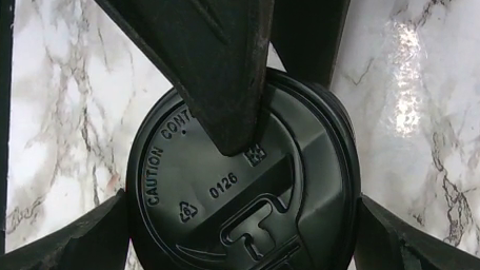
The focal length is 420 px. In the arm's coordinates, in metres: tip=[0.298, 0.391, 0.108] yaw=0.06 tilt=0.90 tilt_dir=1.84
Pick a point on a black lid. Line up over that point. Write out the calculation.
Black lid: pixel (241, 203)
Where the gripper would land: (241, 206)
Offset right in the picture ~ 0.003 m
Offset up in the picture ~ 0.003 m
Picture right, in the arm's axes = (cos(yaw), sin(yaw)) = (cos(0.06), sin(0.06)) = (0.998, 0.060)
Picture up, in the arm's axes = (-sin(yaw), cos(yaw)) = (-0.060, 0.998)
Move = offset right * picture right + offset up * picture up = 0.003 * (0.998, 0.060) + 0.003 * (-0.060, 0.998) = (0.003, 0.003) m
New position = tip + move = (0.298, 0.391) + (0.003, 0.003) = (0.301, 0.394) m
Distance to move = sqrt(0.003**2 + 0.003**2) = 0.004 m
Lined up before the move (within 0.02 m)? 0.004 < 0.02, so yes
